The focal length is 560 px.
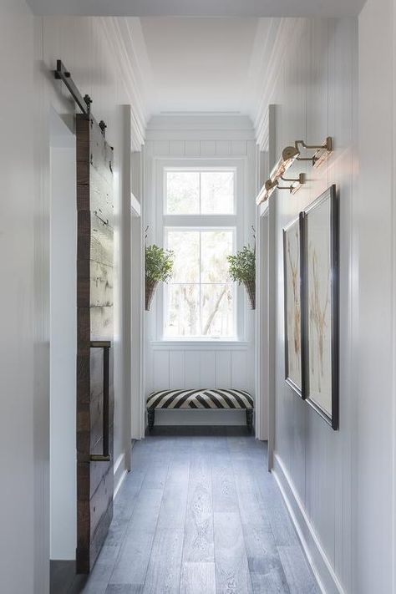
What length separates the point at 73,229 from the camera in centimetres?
277

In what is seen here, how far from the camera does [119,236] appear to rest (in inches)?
158

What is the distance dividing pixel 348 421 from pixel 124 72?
310 centimetres

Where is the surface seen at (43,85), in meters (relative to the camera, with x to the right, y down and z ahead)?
(-0.57, -0.78, 2.07)

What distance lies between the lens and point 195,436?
5363 millimetres

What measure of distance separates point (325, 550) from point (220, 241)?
3.77 meters

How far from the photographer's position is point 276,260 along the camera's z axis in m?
4.21

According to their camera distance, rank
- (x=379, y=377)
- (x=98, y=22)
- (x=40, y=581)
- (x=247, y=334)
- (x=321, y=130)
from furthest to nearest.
(x=247, y=334)
(x=98, y=22)
(x=321, y=130)
(x=40, y=581)
(x=379, y=377)

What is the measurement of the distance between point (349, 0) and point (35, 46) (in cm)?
105

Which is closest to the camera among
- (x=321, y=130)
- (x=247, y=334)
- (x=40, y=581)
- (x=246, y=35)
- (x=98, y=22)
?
(x=40, y=581)

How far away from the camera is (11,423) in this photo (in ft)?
5.24

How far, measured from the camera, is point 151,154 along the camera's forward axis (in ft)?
18.7

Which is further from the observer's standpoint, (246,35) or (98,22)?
(246,35)

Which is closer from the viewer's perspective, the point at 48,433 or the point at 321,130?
the point at 48,433

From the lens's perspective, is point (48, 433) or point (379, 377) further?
point (48, 433)

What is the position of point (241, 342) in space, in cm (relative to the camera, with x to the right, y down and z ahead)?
(45, 47, 571)

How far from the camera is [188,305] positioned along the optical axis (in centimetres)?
585

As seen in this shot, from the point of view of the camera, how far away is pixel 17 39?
159cm

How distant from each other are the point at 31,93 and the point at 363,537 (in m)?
1.72

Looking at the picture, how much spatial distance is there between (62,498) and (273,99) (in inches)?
126

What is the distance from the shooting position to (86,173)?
262 cm

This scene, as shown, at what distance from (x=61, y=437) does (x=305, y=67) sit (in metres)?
2.30

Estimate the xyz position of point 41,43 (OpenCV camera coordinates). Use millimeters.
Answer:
(-565, -913, 2020)
